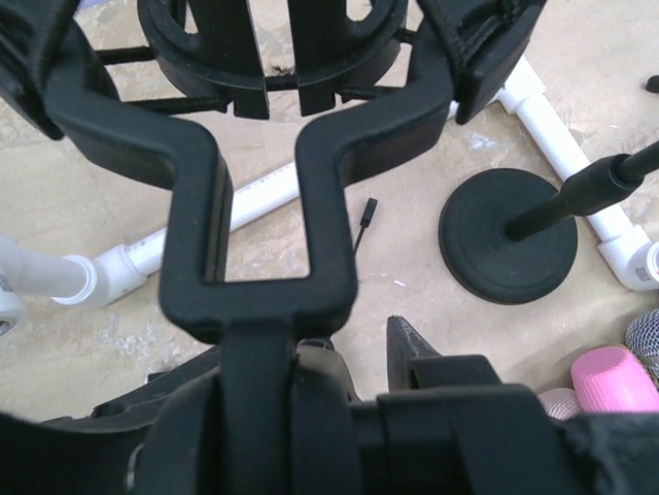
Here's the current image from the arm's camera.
Operator: Depth check: is point (18, 360) in front of point (198, 297) from the camera's point of view?
A: No
B: Yes
Robot: A: No
Operator: Depth estimate for point (82, 318), please.
A: 19.8 centimetres
B: 60.9 centimetres
C: 106.8 centimetres
D: 34.7 centimetres
Robot: D: 34.7 centimetres
Operator: Which of point (104, 398) and point (326, 176) is the camera farther from?
A: point (104, 398)
B: point (326, 176)
Robot: A: point (104, 398)
Operator: What's the depth to point (596, 180)?
A: 33.6 centimetres
B: 9.0 centimetres
C: 21.7 centimetres
D: 14.0 centimetres
Robot: C: 21.7 centimetres
Operator: At what distance from the camera does point (317, 191) appear?
A: 3.5 centimetres
B: 7.6 centimetres
C: 16.4 centimetres
D: 35.4 centimetres
Robot: B: 7.6 centimetres
Operator: Judging from the image, how far is point (82, 318) from point (317, 191)?
A: 15.2 centimetres
B: 33.5 centimetres
Robot: B: 33.5 centimetres
Operator: Quick check: how far is point (198, 297) from point (104, 398)?
A: 18.0 centimetres
B: 10.1 centimetres
C: 32.2 centimetres
D: 5.6 centimetres
Robot: C: 32.2 centimetres
